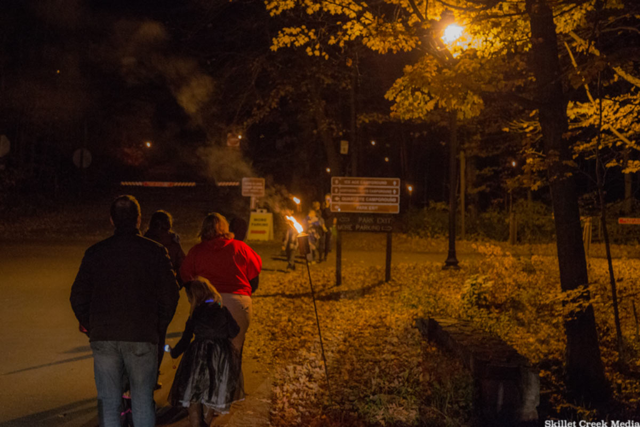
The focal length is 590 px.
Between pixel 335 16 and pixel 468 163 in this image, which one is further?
pixel 468 163

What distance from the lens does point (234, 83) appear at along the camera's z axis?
25.1 m

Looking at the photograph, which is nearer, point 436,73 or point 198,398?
point 198,398

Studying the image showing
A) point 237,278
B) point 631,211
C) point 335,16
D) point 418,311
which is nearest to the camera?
point 237,278

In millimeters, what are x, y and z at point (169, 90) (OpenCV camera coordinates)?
(-7155, -5838, 28000)

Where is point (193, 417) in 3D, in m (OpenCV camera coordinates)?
(-1.05, 1.70, 4.91)

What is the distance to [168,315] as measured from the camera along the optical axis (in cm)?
433

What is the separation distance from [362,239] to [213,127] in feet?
30.1

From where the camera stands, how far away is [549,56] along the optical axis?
23.8ft

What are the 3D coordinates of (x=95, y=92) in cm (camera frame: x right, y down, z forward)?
(-1091, -589, 2862)

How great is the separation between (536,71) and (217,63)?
63.9 feet

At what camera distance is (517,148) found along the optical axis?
72.9 feet

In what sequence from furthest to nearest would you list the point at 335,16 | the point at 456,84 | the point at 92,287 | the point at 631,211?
1. the point at 631,211
2. the point at 335,16
3. the point at 456,84
4. the point at 92,287

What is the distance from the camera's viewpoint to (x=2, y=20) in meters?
24.5

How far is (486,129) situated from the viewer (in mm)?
23969

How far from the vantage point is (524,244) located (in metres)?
23.4

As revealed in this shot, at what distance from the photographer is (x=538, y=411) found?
20.2ft

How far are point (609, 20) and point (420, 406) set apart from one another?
19.7ft

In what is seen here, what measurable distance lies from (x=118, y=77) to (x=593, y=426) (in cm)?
2637

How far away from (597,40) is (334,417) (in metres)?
6.97

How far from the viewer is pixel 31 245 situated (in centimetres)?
1964

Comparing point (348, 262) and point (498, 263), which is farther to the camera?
point (348, 262)

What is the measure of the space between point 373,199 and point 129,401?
8.73 m
